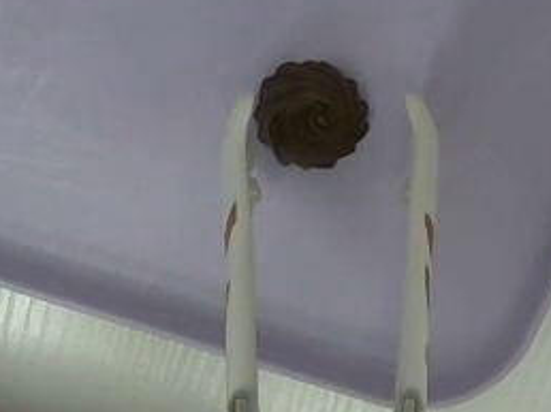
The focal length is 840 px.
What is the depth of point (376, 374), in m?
0.254
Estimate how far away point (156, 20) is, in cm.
21.8
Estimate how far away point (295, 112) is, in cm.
21.4
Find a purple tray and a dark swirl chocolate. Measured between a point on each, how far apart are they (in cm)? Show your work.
Purple tray: at (18, 37), depth ≈ 21.8 cm
Dark swirl chocolate: at (310, 116), depth ≈ 21.4 cm
Gap in the image plane ≈ 8.0 cm
Depth gap = 21.8 − 21.4 = 0.4 cm
Straight-line distance = √(gap in the image plane² + depth gap²) = √(8.0² + 0.4²) = 8.0 cm
